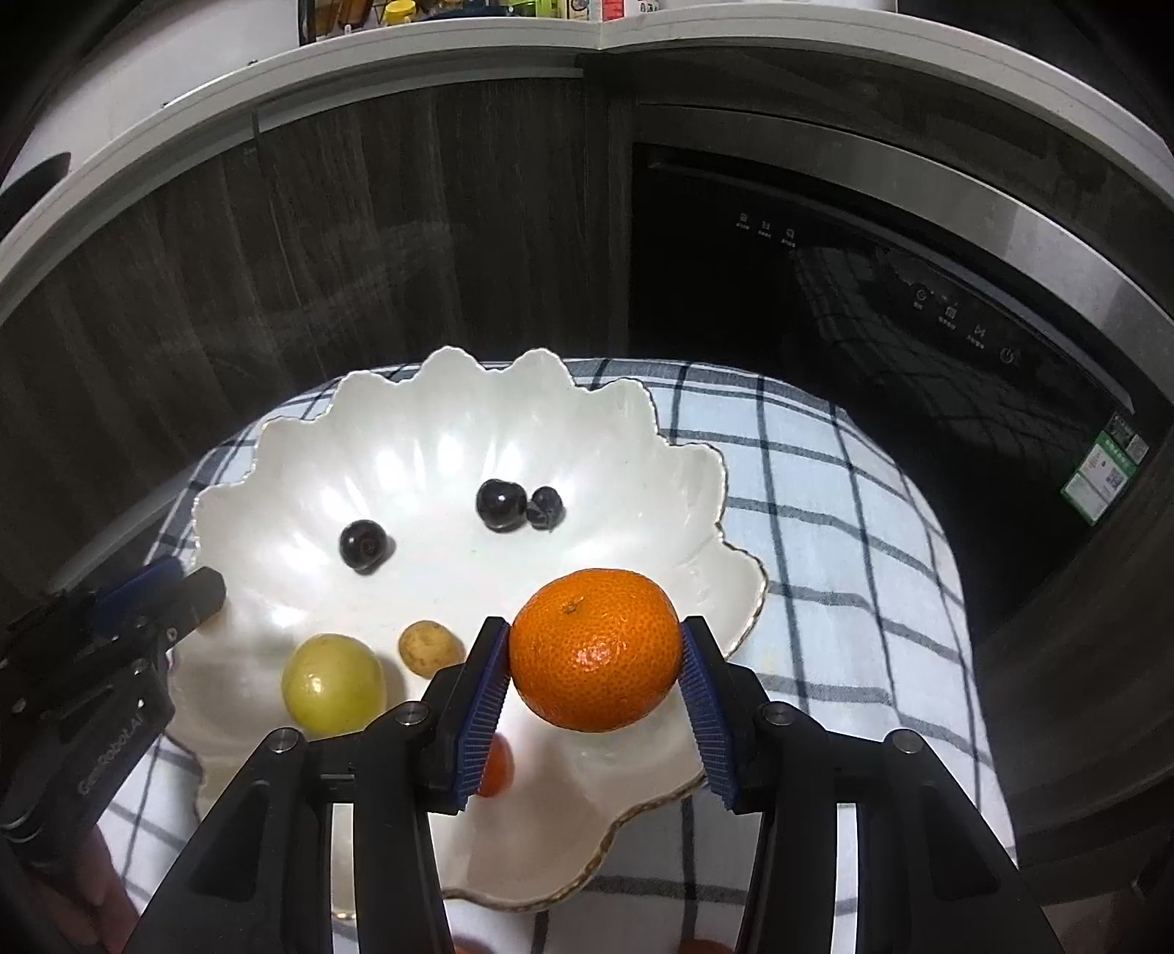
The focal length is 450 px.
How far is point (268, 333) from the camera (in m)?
0.360
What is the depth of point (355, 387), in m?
0.249
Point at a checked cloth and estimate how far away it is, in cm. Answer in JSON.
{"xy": [843, 514], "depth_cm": 24.7}
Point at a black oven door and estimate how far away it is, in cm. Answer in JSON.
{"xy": [880, 279], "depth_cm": 28.2}
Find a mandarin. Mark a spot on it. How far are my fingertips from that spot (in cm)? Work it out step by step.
Where the fingertips would meet: at (597, 629), depth ≈ 12.9 cm
Mandarin: at (594, 649), depth ≈ 9.8 cm
Ahead = object depth − fingertip depth = 9.8 − 12.9 = -3.1 cm
Right of the fingertips ≈ -0.1 cm
Down from the fingertips ≈ -0.4 cm
Total distance = √(ahead² + right² + down²) = √((-3.1)² + (-0.1)² + (-0.4)²) = 3.1 cm
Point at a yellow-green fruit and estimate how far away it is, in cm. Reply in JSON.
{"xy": [334, 682], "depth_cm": 14.6}
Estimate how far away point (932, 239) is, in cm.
22.6
